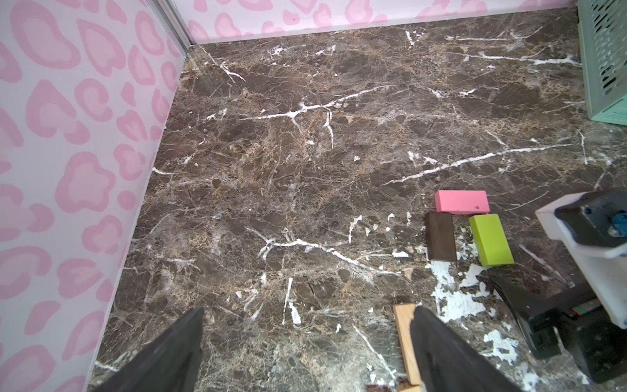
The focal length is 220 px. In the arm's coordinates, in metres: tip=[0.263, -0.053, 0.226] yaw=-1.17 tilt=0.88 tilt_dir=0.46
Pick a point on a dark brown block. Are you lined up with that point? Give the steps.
Dark brown block: at (438, 221)
Going straight down, the gripper lands at: (318, 303)
Offset right in the image ≈ 0.165 m
Offset up in the image ≈ 0.094 m
Image right, in the arm's axes = (cos(yaw), sin(yaw)) = (cos(-1.17), sin(-1.17)) = (0.390, -0.921)
Image up, in the arm's axes = (-sin(yaw), cos(yaw)) = (0.921, 0.390)
Move = offset right × image right + offset up × image up = 0.165 × (0.390, -0.921) + 0.094 × (0.921, 0.390) = (0.151, -0.115) m
Target = tip + move = (0.263, -0.053) + (0.151, -0.115) = (0.414, -0.168) m
Distance to move = √(0.151² + (-0.115)²) = 0.190 m
Lined up (within 0.02 m)? 0.190 ≥ 0.02, so no
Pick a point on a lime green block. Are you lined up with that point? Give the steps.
Lime green block: at (490, 241)
Going straight down, the gripper lands at: (318, 303)
Offset right in the image ≈ 0.223 m
Offset up in the image ≈ 0.066 m
Image right, in the arm's axes = (cos(yaw), sin(yaw)) = (cos(-1.17), sin(-1.17)) = (0.390, -0.921)
Image up, in the arm's axes = (-sin(yaw), cos(yaw)) = (0.921, 0.390)
Move = offset right × image right + offset up × image up = 0.223 × (0.390, -0.921) + 0.066 × (0.921, 0.390) = (0.148, -0.180) m
Target = tip + move = (0.263, -0.053) + (0.148, -0.180) = (0.411, -0.233) m
Distance to move = √(0.148² + (-0.180)²) = 0.233 m
Lined up (within 0.02 m)? 0.233 ≥ 0.02, so no
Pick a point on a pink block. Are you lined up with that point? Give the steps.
Pink block: at (456, 202)
Going straight down, the gripper lands at: (318, 303)
Offset right in the image ≈ 0.192 m
Offset up in the image ≈ 0.118 m
Image right, in the arm's axes = (cos(yaw), sin(yaw)) = (cos(-1.17), sin(-1.17)) = (0.390, -0.921)
Image up, in the arm's axes = (-sin(yaw), cos(yaw)) = (0.921, 0.390)
Move = offset right × image right + offset up × image up = 0.192 × (0.390, -0.921) + 0.118 × (0.921, 0.390) = (0.184, -0.131) m
Target = tip + move = (0.263, -0.053) + (0.184, -0.131) = (0.447, -0.184) m
Distance to move = √(0.184² + (-0.131)²) = 0.226 m
Lined up (within 0.02 m)? 0.226 ≥ 0.02, so no
